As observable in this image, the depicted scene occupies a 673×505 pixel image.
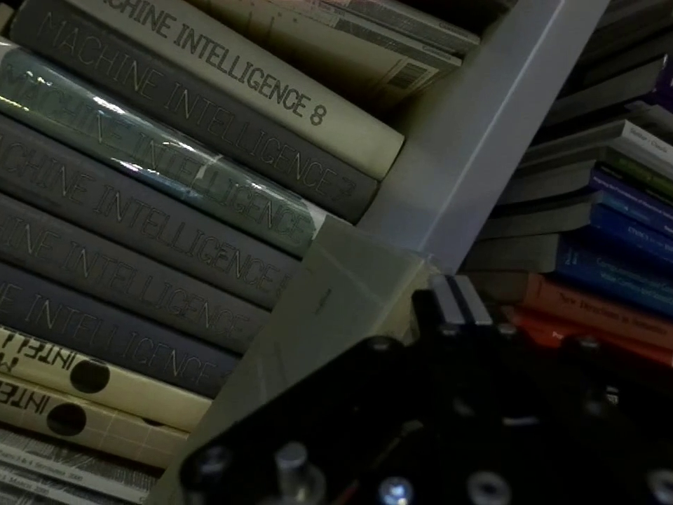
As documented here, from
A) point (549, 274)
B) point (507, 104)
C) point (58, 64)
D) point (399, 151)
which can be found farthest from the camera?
point (549, 274)

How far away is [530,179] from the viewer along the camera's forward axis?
0.476m

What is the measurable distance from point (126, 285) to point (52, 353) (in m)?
0.063

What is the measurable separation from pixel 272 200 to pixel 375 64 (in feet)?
0.446

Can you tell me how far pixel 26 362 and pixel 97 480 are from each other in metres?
0.091

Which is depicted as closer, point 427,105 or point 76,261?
point 76,261

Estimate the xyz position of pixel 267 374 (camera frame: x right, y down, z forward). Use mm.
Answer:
(-38, 67, 268)

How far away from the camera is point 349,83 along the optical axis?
0.412 meters

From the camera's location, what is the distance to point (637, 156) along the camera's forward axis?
40.9cm

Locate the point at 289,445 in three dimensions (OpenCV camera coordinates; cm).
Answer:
(-0.8, 3.5, 8.7)

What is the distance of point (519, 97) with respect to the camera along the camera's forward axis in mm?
239

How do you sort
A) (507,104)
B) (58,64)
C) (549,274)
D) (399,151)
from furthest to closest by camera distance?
(549,274)
(399,151)
(58,64)
(507,104)

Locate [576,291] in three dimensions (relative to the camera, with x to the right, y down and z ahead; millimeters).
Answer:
(213, 35, 415)

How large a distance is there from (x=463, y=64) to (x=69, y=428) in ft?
1.208

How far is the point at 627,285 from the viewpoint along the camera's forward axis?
0.422 meters

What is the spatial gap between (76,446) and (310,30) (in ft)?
1.079

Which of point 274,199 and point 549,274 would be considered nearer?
point 274,199

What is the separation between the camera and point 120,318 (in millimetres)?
331

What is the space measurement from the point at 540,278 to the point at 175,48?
0.337 metres

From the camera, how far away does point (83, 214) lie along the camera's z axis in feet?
1.048

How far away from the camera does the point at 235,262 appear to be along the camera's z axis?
1.116 ft

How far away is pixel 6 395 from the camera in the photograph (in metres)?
0.317

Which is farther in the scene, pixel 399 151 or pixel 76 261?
pixel 399 151
